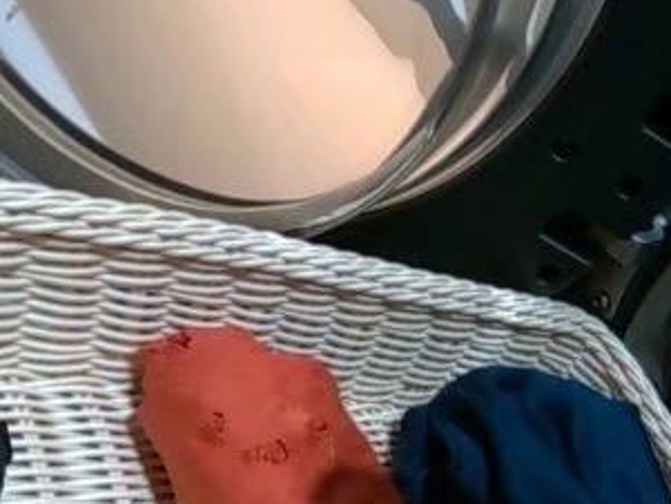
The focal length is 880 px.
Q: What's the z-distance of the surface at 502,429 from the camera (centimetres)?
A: 33.5 centimetres.
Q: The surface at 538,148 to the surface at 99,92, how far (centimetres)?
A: 17.6 centimetres.
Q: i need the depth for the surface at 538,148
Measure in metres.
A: 0.370 metres.
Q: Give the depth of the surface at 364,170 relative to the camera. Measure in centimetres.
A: 33.9 centimetres.
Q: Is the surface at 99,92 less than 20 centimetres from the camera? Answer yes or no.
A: No.
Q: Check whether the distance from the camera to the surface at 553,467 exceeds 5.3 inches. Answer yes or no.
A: Yes.
